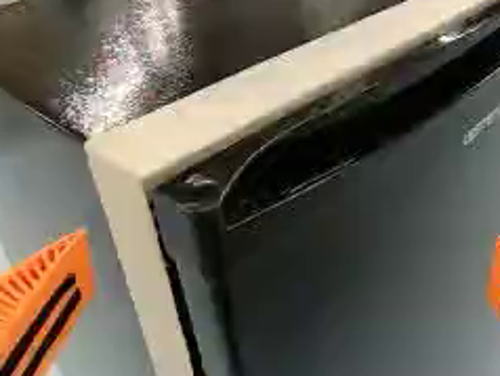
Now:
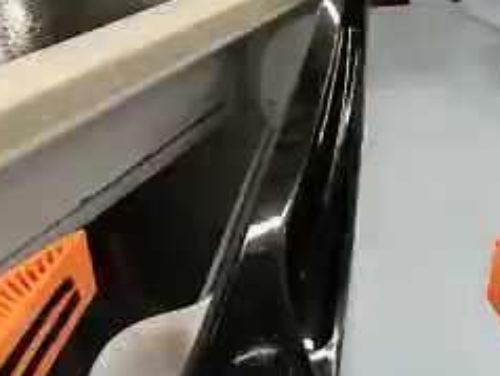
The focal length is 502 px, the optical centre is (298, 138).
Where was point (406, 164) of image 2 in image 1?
out of view
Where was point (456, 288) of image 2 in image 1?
out of view
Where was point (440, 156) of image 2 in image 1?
out of view
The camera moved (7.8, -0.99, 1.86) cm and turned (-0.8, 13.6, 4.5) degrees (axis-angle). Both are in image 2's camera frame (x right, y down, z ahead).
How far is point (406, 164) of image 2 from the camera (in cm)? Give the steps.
Match in image 1: out of view, so can't triangulate
Depth by eye ≈ 162.6 cm
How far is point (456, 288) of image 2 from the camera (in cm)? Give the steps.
Match in image 1: out of view, so can't triangulate
Depth by eye ≈ 117.1 cm
